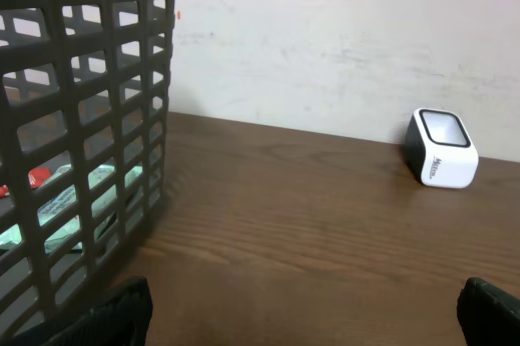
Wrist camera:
Distance from the fingertips to the grey basket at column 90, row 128: 0.151 metres.
